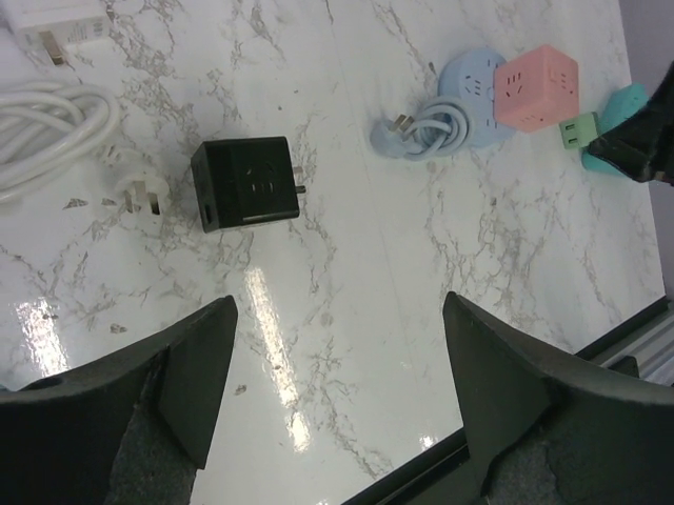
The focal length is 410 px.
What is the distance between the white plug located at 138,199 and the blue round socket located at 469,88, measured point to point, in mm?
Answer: 329 mm
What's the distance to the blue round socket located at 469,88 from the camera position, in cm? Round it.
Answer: 42 cm
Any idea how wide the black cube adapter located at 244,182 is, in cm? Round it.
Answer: 7 cm
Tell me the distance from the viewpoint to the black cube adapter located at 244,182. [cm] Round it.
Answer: 28 cm
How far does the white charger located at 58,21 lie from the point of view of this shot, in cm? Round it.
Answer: 25 cm
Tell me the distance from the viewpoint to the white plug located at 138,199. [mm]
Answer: 278 mm
